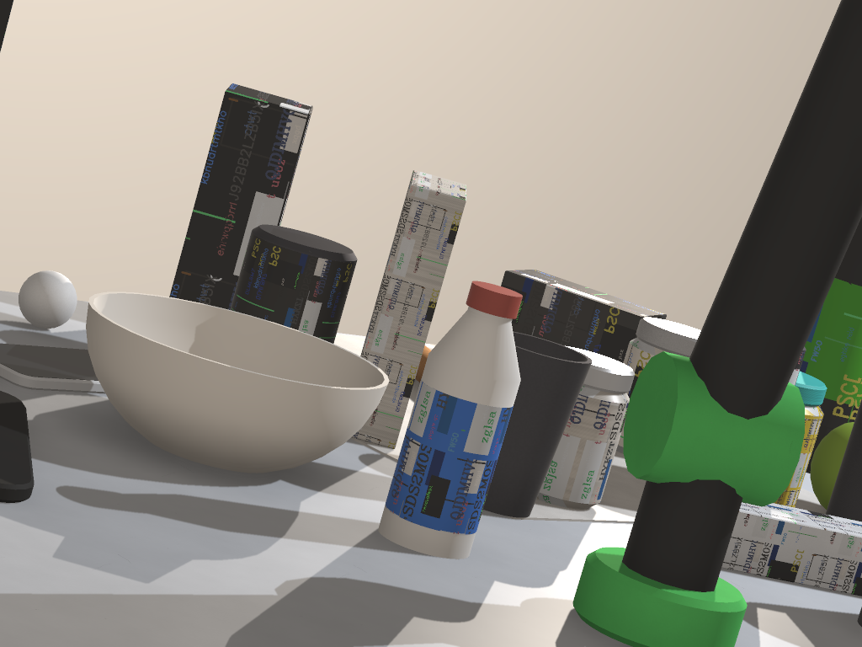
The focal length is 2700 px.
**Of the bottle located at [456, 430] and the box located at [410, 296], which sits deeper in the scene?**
the box

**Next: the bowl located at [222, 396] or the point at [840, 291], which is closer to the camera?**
the bowl located at [222, 396]

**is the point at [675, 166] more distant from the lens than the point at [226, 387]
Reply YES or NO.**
YES

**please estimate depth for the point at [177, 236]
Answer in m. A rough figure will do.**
5.8 meters

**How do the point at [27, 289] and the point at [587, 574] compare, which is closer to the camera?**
the point at [587, 574]

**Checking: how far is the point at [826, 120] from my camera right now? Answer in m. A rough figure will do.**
1.4 meters

